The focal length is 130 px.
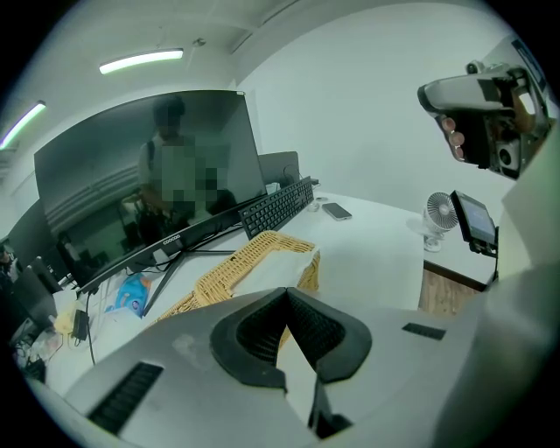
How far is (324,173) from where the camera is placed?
736mm

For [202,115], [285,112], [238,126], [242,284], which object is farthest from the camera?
[285,112]

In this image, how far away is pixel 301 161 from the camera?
824 millimetres

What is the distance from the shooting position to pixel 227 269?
7.62 inches

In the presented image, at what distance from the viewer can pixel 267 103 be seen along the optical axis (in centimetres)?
81.1

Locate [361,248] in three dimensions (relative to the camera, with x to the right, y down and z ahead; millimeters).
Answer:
(220, 69, 328)

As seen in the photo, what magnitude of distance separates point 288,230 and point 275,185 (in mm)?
177

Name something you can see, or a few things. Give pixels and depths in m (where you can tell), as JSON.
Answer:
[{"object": "box", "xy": [248, 260], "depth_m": 0.208}, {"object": "dark monitor", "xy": [148, 174]}]

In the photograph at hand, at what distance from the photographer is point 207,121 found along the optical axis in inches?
10.22

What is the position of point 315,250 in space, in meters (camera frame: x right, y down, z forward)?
(0.054, 0.044, 0.206)

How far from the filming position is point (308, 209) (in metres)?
0.576

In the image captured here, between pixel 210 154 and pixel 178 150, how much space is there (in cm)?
7.9

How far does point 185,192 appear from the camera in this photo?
267 mm

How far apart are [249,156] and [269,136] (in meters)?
0.754

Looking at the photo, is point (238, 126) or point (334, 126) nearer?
point (238, 126)

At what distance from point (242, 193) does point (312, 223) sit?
263 millimetres

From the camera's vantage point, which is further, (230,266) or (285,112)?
(285,112)

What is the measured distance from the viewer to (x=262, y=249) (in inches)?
8.99
